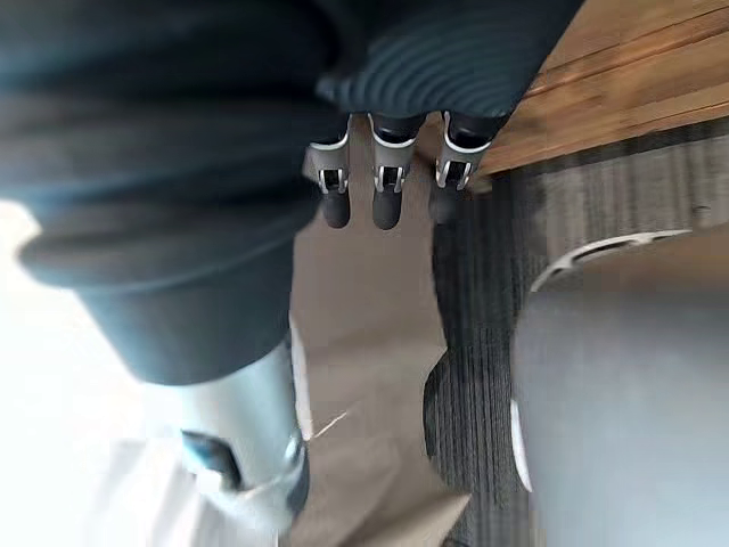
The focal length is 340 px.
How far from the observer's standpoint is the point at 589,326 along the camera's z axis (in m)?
0.090

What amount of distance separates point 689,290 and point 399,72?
0.074 metres

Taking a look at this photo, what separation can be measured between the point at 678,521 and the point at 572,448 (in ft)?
0.090

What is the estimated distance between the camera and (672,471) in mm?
66

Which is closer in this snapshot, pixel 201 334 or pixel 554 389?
pixel 201 334

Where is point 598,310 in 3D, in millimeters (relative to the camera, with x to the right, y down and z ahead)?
(63, 6, 89)

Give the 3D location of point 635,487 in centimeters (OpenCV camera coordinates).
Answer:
(6.0, 4.3, 7.3)

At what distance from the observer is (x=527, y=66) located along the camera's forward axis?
68 mm

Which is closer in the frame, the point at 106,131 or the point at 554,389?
the point at 106,131

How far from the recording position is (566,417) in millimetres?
93

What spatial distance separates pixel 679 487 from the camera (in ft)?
0.212

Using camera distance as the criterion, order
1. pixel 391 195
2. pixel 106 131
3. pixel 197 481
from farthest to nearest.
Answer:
pixel 391 195, pixel 197 481, pixel 106 131

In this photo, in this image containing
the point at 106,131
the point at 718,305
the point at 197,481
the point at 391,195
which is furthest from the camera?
the point at 391,195

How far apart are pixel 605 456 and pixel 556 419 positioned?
1.7 cm

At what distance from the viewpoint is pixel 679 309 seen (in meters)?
0.071

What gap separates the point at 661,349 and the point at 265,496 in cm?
11.0

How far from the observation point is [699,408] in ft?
0.209

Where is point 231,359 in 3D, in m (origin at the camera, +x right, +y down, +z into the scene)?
(-0.026, 0.015, 0.073)

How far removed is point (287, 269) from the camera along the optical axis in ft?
0.232

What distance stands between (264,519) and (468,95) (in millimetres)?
134

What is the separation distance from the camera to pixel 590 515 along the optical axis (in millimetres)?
84

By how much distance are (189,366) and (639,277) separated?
105mm

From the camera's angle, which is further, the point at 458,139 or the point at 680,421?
the point at 458,139
